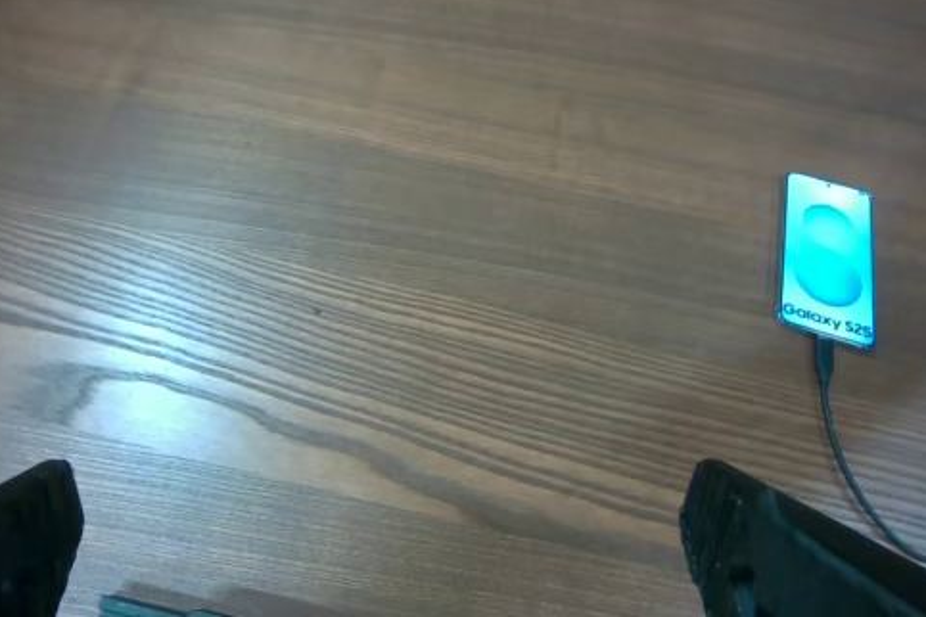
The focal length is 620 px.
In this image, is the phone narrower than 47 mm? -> No.
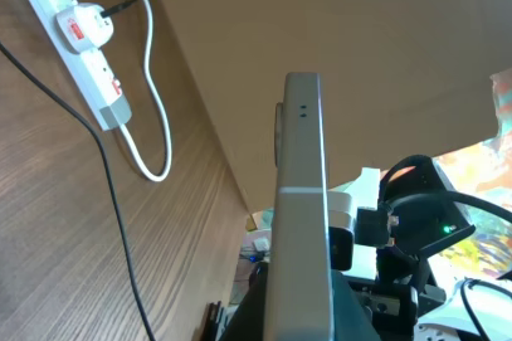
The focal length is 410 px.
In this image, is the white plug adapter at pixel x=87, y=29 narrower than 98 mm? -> Yes.
